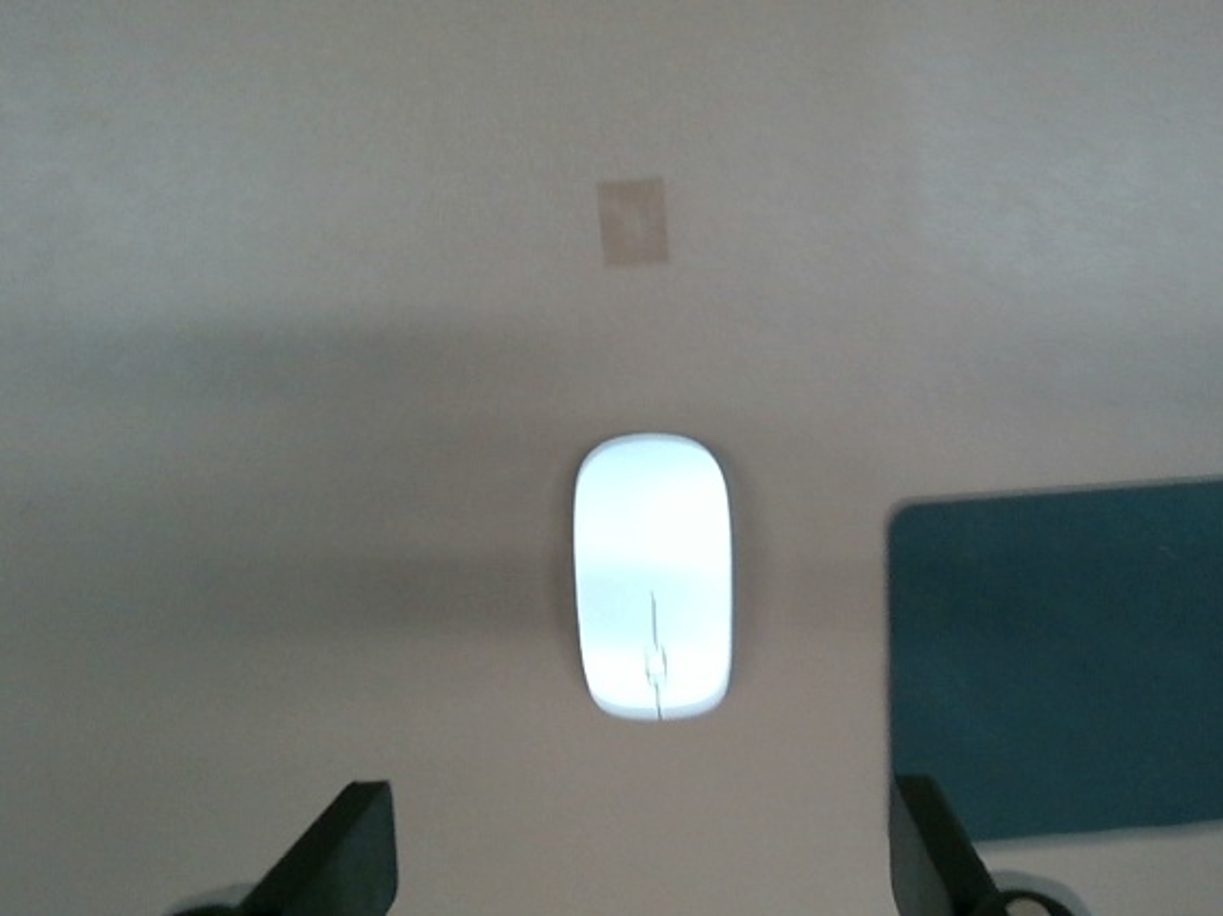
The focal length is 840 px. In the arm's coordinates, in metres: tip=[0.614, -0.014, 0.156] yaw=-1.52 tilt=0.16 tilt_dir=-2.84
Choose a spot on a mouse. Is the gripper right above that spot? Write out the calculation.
Mouse: at (652, 505)
Where the gripper would land: (654, 537)
Error right in the picture: about 0.000 m
Error up in the picture: about 0.012 m
Picture right, in the arm's axes = (cos(yaw), sin(yaw)) = (cos(-1.52), sin(-1.52)) = (0.051, -0.999)
Picture up, in the arm's axes = (-sin(yaw), cos(yaw)) = (0.999, 0.051)
Move = error right * picture right + error up * picture up = 0.000 * (0.051, -0.999) + 0.012 * (0.999, 0.051) = (0.012, 0.001) m
New position = tip + move = (0.614, -0.014) + (0.012, 0.001) = (0.626, -0.013) m
Length of the move = sqrt(0.012^2 + 0.001^2) = 0.012 m
Lined up (within 0.02 m)? 0.012 < 0.02, so yes
